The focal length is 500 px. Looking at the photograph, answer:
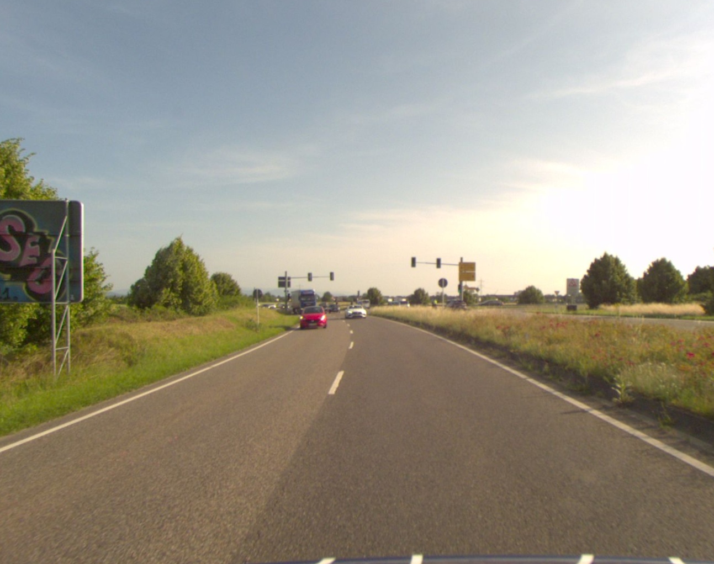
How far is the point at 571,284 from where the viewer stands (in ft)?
154

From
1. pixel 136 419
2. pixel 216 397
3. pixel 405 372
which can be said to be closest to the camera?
pixel 136 419

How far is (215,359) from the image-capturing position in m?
16.2

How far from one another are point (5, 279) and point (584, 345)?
43.2 feet

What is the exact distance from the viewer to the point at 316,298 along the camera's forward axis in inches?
3184

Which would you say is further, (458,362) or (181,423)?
(458,362)

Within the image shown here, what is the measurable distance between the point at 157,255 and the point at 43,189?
47.2 ft

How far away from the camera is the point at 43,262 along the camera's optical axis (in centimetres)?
1239

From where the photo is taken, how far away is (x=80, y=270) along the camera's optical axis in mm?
12328

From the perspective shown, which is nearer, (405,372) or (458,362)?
(405,372)

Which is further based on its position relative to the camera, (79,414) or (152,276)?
(152,276)

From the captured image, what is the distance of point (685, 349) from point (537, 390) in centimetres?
342

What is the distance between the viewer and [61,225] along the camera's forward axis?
12310 mm

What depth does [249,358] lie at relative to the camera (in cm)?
1708

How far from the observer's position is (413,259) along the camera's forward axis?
69.5m

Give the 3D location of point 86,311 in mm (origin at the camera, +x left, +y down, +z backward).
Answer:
(8033, 954, -16459)

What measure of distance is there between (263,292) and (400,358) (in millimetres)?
17556

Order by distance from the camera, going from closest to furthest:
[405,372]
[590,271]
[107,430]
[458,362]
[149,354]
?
[107,430]
[405,372]
[458,362]
[149,354]
[590,271]

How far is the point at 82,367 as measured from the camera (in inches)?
474

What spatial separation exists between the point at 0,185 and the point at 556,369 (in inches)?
623

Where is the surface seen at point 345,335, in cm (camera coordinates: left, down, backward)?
(33, 274, -2524)

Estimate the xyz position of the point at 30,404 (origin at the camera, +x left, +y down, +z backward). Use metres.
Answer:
(5.99, 2.33, -10.17)

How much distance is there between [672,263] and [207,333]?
71575mm
